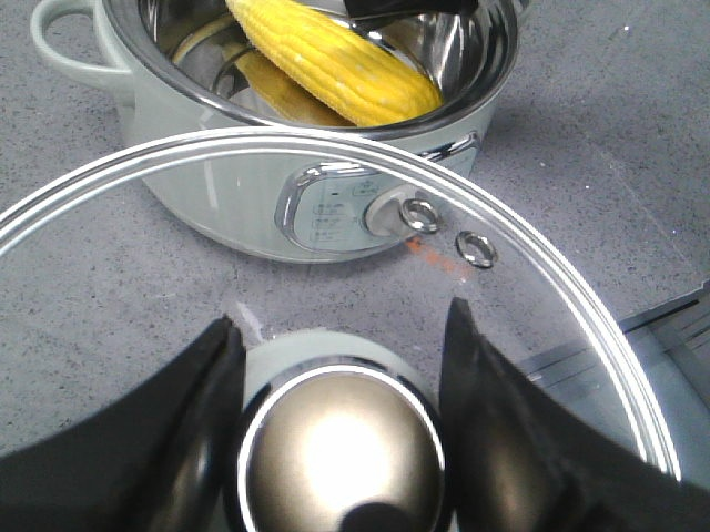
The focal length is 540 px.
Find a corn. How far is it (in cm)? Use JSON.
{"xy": [348, 72], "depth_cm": 34.7}
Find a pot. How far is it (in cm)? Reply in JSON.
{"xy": [166, 99], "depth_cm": 26.5}
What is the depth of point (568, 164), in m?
0.47
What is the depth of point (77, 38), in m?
0.45
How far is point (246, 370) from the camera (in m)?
0.12
